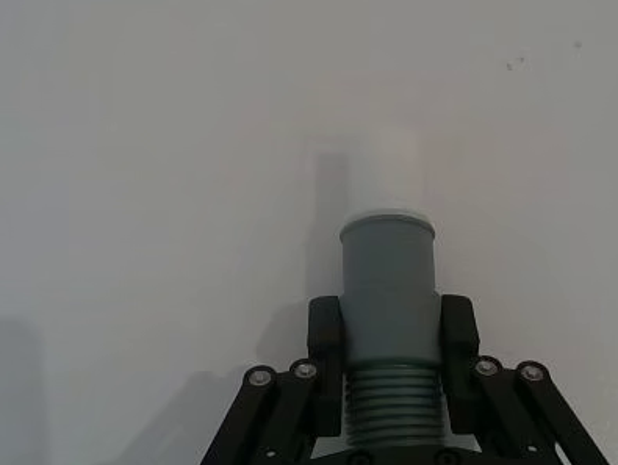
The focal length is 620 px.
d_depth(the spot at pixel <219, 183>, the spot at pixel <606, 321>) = 3.1 centimetres
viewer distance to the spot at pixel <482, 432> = 14.4 centimetres
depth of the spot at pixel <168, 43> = 23.9 centimetres
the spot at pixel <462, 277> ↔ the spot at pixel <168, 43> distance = 14.2 centimetres
